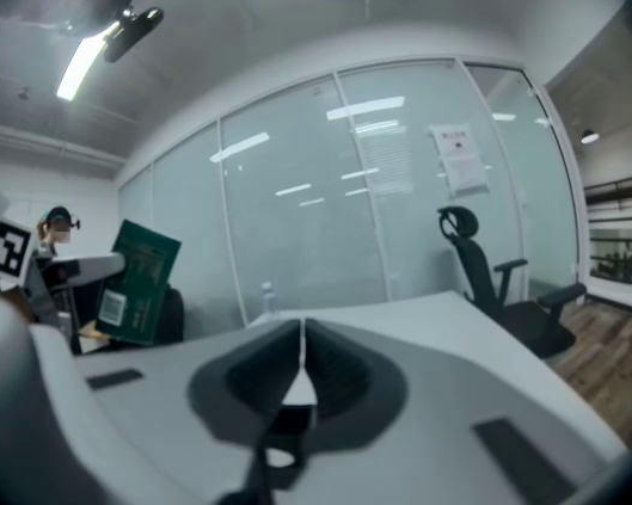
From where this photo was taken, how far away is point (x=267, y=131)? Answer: Approximately 117.9 cm
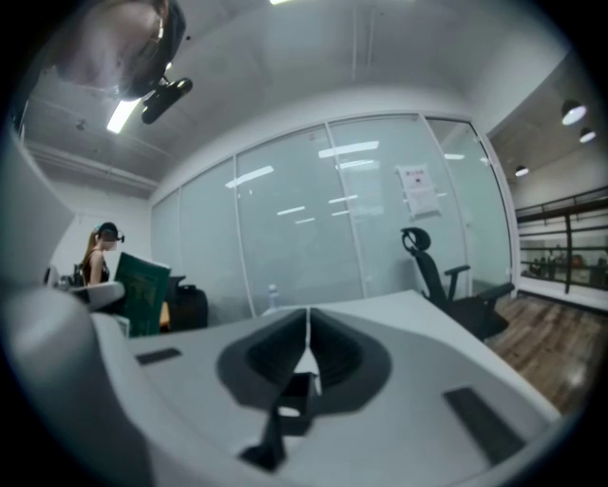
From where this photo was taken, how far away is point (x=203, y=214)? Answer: Approximately 153.0 cm
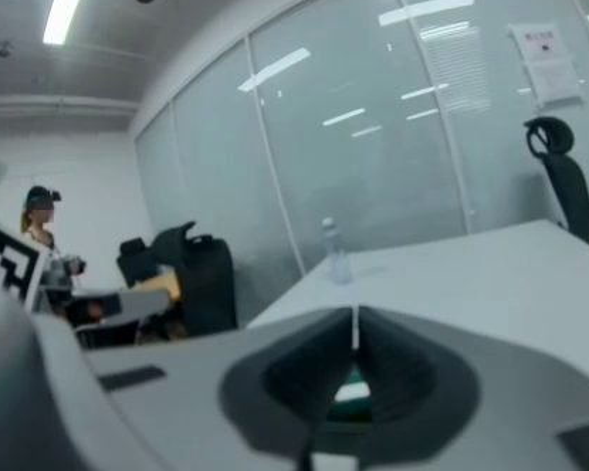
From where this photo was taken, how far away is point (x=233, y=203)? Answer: Approximately 172.0 cm
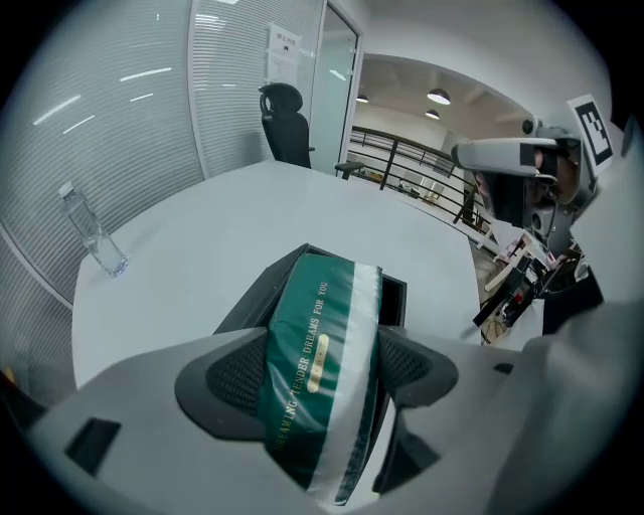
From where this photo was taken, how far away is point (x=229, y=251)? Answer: Approximately 28.0 cm
